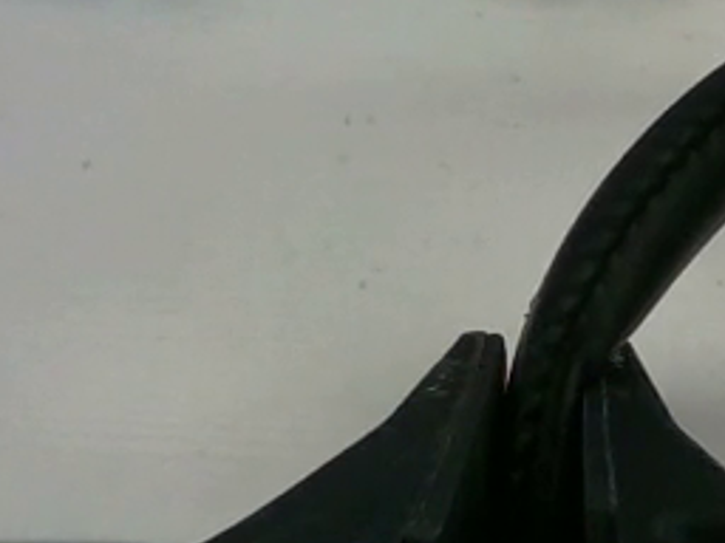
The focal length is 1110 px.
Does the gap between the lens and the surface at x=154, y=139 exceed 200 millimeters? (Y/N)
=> Y
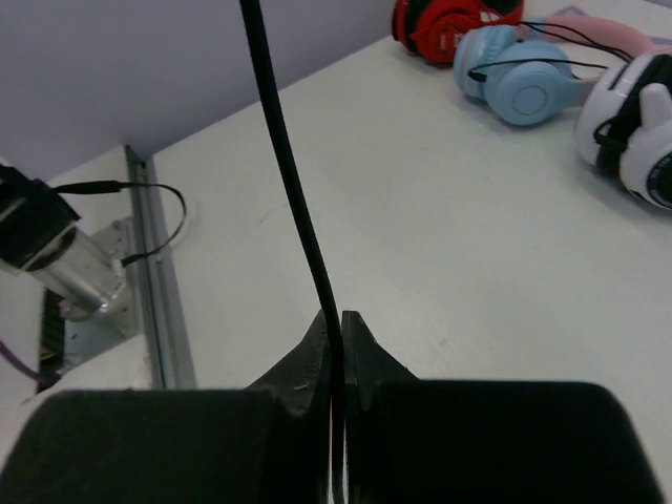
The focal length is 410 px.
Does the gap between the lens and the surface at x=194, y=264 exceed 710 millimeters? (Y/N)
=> N
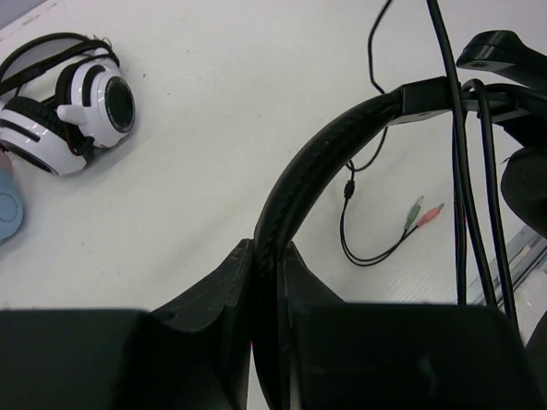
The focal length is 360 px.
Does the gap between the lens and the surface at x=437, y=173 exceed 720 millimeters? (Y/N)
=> N
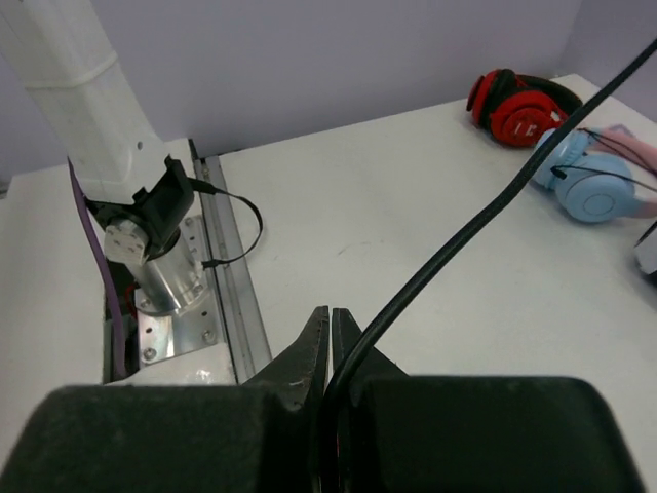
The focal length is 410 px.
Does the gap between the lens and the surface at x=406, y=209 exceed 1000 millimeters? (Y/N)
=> N
